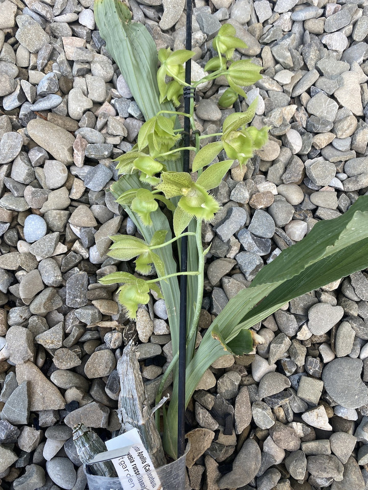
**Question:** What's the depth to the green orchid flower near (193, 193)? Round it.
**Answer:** 41 centimeters

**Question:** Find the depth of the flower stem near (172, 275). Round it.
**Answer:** 42 centimeters

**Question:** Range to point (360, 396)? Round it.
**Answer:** 49 centimeters

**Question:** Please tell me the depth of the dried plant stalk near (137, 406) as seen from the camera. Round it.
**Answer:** 42 centimeters

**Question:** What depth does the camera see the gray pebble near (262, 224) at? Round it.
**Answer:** 52 centimeters

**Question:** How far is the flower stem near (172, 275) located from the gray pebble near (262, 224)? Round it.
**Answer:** 15 centimeters

